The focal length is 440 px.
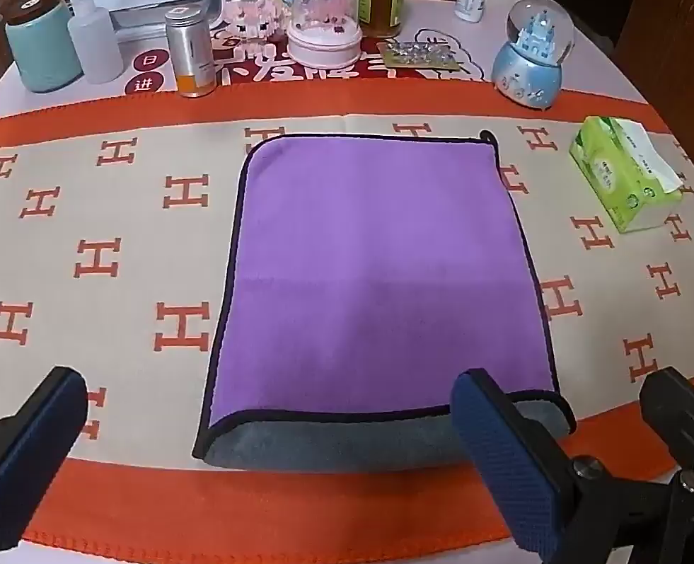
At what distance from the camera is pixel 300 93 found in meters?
0.507

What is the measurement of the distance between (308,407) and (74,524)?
0.206m

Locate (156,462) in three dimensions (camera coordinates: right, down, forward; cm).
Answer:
(-13.5, 13.8, 28.3)

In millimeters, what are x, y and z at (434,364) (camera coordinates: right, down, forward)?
(72, 66, 343)

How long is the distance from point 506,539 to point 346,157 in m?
0.388

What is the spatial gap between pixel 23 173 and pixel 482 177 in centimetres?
53.5

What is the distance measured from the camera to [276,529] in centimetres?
27.1

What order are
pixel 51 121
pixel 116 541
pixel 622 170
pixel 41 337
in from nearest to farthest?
pixel 116 541
pixel 41 337
pixel 622 170
pixel 51 121

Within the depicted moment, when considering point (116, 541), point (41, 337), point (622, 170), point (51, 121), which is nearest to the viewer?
point (116, 541)

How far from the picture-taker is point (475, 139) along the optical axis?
47.4cm

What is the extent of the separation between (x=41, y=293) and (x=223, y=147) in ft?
0.812

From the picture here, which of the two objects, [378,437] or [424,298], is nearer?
[378,437]

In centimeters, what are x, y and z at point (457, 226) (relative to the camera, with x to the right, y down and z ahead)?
(10.8, -5.1, 41.3)

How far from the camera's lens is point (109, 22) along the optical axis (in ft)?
1.462

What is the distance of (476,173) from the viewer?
0.452 m

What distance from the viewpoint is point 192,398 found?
1.023 feet

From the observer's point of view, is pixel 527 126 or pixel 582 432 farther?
pixel 527 126

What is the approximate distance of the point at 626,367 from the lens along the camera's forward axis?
36.1cm

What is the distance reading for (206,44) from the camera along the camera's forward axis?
0.442 metres

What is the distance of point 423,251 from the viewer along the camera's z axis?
395mm

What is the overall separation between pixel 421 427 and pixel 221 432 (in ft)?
0.466

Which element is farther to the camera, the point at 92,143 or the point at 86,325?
the point at 92,143

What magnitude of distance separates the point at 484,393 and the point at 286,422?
22.1 centimetres
